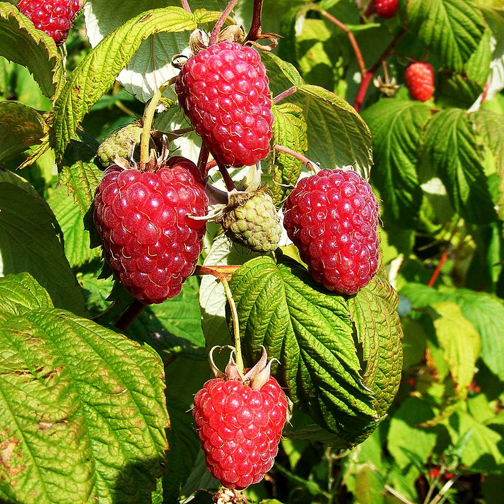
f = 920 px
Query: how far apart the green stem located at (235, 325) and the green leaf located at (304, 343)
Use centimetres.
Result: 1.3cm
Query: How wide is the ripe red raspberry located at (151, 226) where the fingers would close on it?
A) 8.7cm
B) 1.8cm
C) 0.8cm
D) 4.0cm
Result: B) 1.8cm
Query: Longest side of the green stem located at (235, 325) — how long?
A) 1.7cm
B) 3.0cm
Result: A) 1.7cm
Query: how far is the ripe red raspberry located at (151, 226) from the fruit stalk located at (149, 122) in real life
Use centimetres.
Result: 1.7cm
